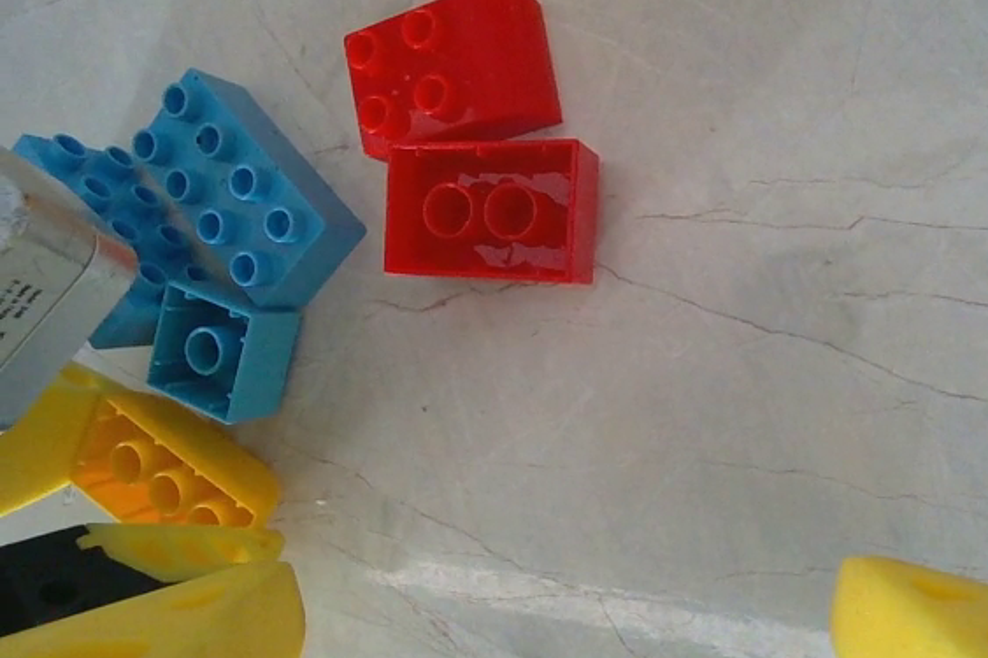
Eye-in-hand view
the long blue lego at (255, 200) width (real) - 3.6 centimeters
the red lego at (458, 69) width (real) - 3.3 centimeters
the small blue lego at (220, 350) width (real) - 3.7 centimeters
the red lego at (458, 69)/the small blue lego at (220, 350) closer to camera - the red lego
